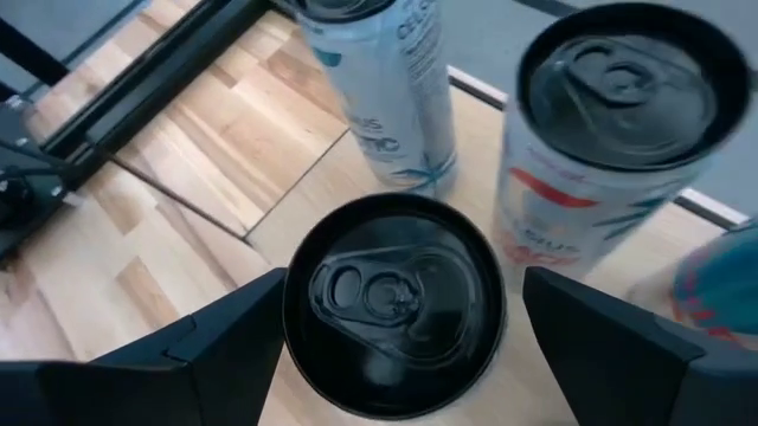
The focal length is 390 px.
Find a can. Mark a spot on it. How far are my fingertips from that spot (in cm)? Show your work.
Where the fingertips would meet: at (413, 281), depth: about 10.9 cm
Can: at (628, 108), depth: about 9.9 cm
Ahead = object depth - fingertip depth = 9.9 - 10.9 = -1.0 cm
Right of the fingertips: about 5.5 cm
Down from the fingertips: about -4.6 cm
Straight-line distance = sqrt(ahead^2 + right^2 + down^2) = sqrt((-1.0)^2 + 5.5^2 + (-4.6)^2) = 7.2 cm
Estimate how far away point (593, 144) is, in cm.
9.7
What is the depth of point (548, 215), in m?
0.125
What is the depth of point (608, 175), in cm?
9.4
